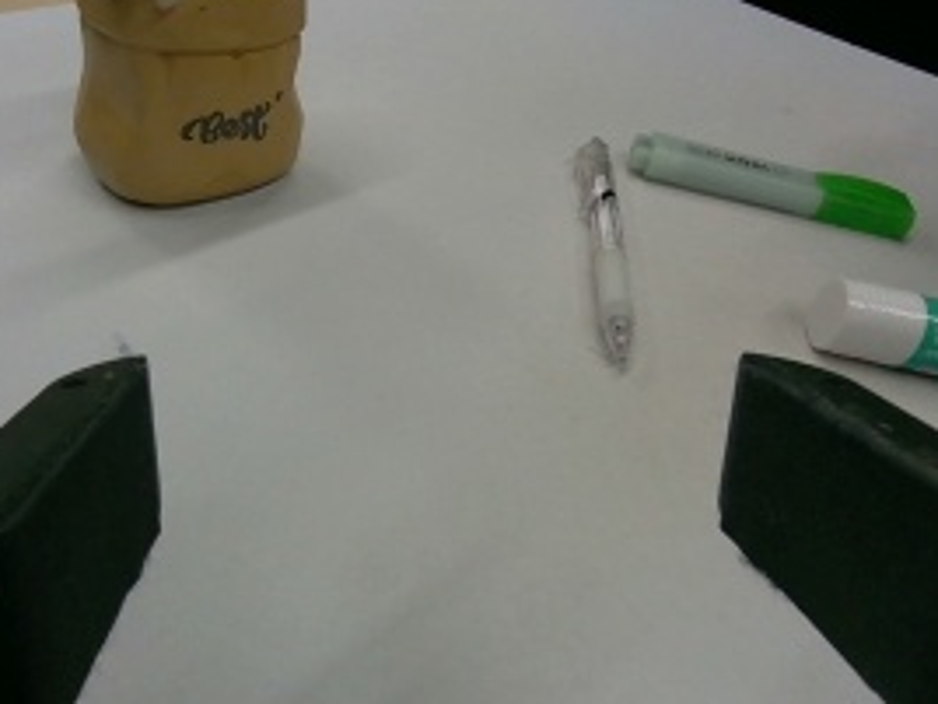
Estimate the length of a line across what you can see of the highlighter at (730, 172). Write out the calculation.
True size ≈ 12.1 cm
Opposite edges: (631, 148), (913, 217)
Size in pixels = √((913 - 631)² + (217 - 148)²) = 290 px
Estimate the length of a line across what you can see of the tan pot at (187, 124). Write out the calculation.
True size ≈ 7.1 cm
Opposite edges: (85, 68), (295, 68)
Size in pixels = 295 - 85 = 210 px
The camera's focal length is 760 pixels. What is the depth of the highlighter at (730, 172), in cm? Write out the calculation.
Depth = focal length · true size / size in pixels = 760 · 12.1 / 290 = 31.7 cm
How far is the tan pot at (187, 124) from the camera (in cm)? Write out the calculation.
Depth = focal length · true size / size in pixels = 760 · 7.1 / 210 = 25.7 cm
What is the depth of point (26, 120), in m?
0.311
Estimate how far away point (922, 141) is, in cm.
41.4
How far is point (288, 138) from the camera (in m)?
0.287
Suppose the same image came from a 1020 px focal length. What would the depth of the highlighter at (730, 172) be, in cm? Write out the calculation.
Depth = focal length · true size / size in pixels = 1020 · 12.1 / 290 = 42.6 cm
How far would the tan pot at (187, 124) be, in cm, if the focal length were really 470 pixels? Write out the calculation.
Depth = focal length · true size / size in pixels = 470 · 7.1 / 210 = 15.9 cm
